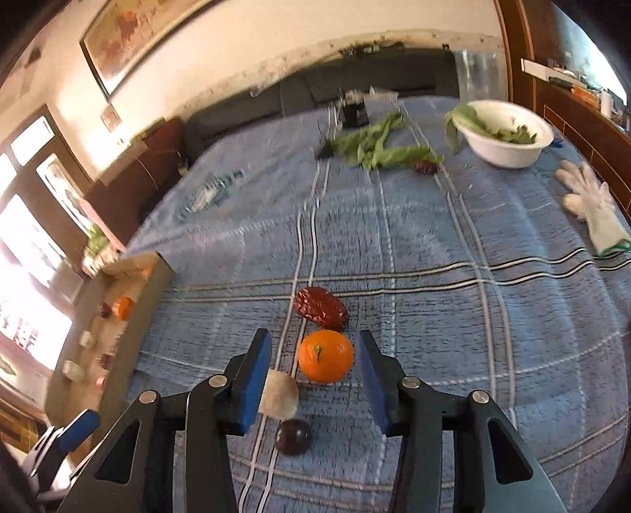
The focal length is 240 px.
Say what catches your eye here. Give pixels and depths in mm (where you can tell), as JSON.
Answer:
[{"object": "wrinkled red date", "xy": [322, 314], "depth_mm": 165}, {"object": "dark plum", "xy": [293, 436], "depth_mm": 119}, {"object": "white glove", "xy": [588, 201]}, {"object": "white chunk", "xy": [280, 399], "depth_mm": 132}]

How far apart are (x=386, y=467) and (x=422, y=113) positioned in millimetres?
530

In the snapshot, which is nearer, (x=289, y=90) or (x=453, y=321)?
(x=453, y=321)

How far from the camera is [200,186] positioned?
0.452 m

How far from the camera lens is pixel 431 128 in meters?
0.322

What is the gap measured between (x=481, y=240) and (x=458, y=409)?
0.166 m

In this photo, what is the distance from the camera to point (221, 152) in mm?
545

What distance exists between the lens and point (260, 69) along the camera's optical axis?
1097 millimetres

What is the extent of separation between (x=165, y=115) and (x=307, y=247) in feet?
7.007

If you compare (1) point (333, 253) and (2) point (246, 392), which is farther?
(1) point (333, 253)

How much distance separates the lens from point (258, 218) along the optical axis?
26.8 cm

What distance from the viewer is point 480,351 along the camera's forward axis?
12.7 centimetres

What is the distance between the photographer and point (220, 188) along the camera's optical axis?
404 millimetres

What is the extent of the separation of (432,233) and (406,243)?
26mm

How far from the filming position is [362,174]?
0.937 feet

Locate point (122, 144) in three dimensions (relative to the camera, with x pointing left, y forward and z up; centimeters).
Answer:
(201.7, 170.8, 135.6)

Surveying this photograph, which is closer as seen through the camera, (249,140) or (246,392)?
(246,392)

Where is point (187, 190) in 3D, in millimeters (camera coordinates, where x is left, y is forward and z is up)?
(274, 464, 180)
